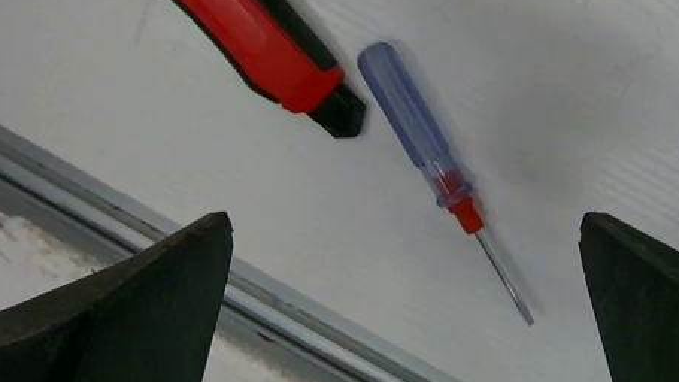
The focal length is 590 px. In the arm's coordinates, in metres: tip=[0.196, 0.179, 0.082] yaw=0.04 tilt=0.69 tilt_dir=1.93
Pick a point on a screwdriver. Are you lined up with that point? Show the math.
Screwdriver: pixel (397, 96)
Spot straight below the gripper: (462, 154)
Offset right in the image: about -0.023 m
Offset up in the image: about 0.024 m
Image right, in the arm's axes = (cos(yaw), sin(yaw)) = (cos(0.04), sin(0.04)) = (0.999, 0.040)
Image up, in the arm's axes = (-sin(yaw), cos(yaw)) = (-0.040, 0.999)
Move = offset right * image right + offset up * image up = -0.023 * (0.999, 0.040) + 0.024 * (-0.040, 0.999) = (-0.024, 0.023) m
Target = tip + move = (0.196, 0.179) + (-0.024, 0.023) = (0.172, 0.202) m
Distance to move = sqrt((-0.024)^2 + 0.023^2) = 0.033 m
Lined up (within 0.02 m)? 0.033 >= 0.02, so no
